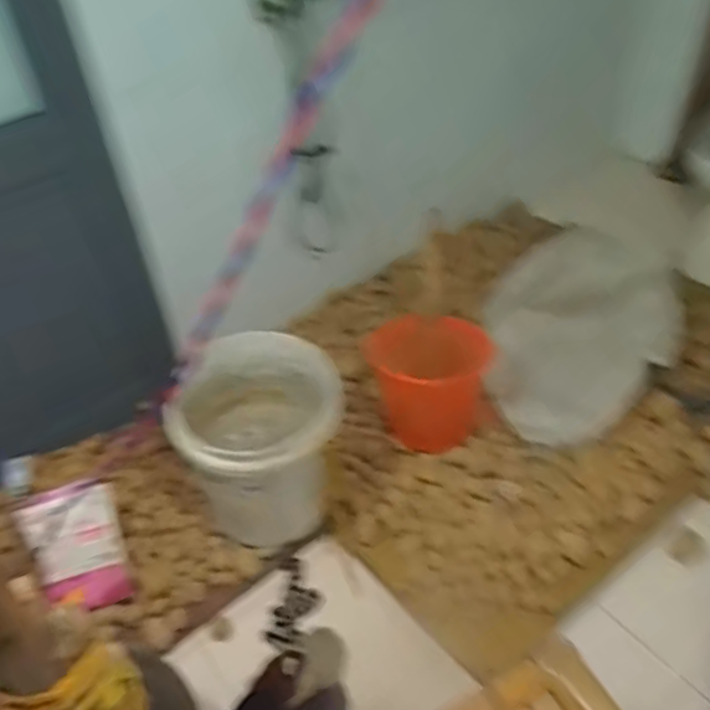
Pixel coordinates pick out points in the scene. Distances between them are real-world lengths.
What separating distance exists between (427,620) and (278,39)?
110.3 cm

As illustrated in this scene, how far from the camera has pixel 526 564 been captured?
4.205 feet

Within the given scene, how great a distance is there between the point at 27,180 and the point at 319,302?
29.86 inches

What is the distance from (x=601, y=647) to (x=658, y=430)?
1.681ft

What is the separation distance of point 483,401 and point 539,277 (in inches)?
12.06

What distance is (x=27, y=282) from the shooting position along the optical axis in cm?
138.5

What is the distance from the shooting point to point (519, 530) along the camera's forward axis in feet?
4.367

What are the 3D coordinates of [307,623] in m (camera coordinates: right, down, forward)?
(-0.089, 0.499, 1.313)

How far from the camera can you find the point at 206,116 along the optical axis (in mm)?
1407

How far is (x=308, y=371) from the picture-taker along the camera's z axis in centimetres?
134.5

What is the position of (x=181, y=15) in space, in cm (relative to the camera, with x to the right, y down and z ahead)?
(-27.6, -54.1, 112.8)

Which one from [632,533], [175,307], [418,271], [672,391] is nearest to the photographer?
[632,533]

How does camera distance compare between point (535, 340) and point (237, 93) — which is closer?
point (237, 93)

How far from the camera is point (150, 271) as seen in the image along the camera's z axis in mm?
1573

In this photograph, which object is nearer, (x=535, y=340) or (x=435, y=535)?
(x=435, y=535)

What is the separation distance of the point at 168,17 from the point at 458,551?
1042 millimetres

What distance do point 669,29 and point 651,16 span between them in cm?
7.5

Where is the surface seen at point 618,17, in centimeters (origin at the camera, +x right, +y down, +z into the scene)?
(65.7, -83.9, 176.1)

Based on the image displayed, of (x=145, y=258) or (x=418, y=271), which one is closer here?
(x=145, y=258)

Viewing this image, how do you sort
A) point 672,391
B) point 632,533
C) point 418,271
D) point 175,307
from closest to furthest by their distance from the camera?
point 632,533
point 672,391
point 175,307
point 418,271

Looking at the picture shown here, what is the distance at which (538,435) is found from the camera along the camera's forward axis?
1.467m

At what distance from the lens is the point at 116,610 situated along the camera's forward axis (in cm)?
129.2

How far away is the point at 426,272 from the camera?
6.193ft
